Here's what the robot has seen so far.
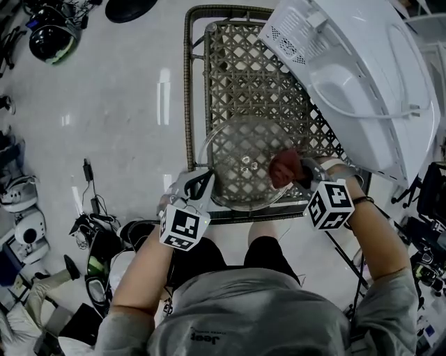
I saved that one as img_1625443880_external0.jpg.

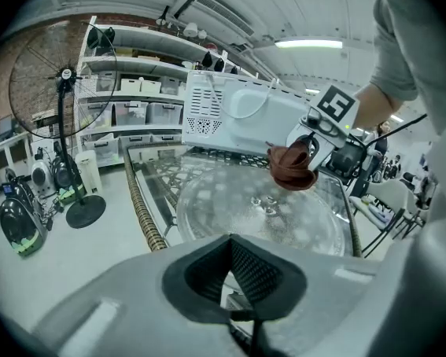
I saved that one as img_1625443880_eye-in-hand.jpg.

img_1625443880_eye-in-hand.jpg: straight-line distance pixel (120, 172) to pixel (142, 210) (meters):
1.75
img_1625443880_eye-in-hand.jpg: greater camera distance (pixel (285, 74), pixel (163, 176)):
pixel (285, 74)
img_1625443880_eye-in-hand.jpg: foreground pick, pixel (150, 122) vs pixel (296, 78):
pixel (150, 122)
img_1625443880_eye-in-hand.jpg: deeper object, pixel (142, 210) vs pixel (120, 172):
pixel (120, 172)
